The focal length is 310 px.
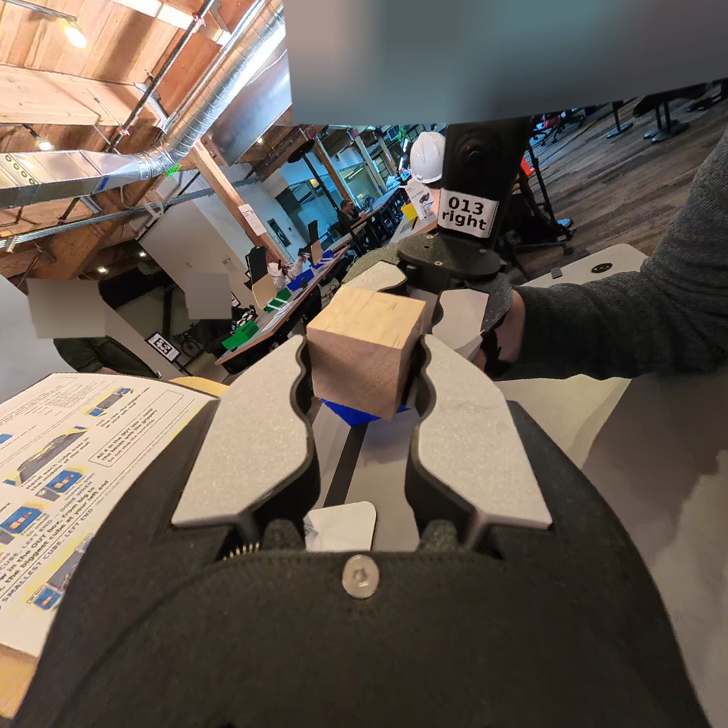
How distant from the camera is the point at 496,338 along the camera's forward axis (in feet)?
0.87

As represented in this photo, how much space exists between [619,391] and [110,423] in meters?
0.66

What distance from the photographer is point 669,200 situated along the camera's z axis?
1.94 meters

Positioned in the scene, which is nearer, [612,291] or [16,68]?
[612,291]

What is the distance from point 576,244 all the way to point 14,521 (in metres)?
2.83

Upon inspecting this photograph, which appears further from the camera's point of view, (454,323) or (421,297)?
(421,297)

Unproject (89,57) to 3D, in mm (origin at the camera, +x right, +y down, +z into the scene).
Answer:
(-2581, -2884, 2874)

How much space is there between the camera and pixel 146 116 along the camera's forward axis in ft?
11.42

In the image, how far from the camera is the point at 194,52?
325.3cm

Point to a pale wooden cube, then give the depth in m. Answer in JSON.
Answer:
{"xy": [364, 352], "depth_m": 0.113}

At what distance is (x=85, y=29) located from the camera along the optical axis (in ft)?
8.62

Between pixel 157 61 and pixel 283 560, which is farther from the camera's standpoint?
pixel 157 61

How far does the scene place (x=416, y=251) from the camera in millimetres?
210

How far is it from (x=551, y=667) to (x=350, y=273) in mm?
183

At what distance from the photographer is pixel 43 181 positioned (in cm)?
259.6

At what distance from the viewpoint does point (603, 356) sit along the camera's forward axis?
12.38 inches

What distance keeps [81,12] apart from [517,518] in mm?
4430

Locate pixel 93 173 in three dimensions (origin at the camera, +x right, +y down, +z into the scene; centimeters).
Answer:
(-263.8, -186.4, 298.3)
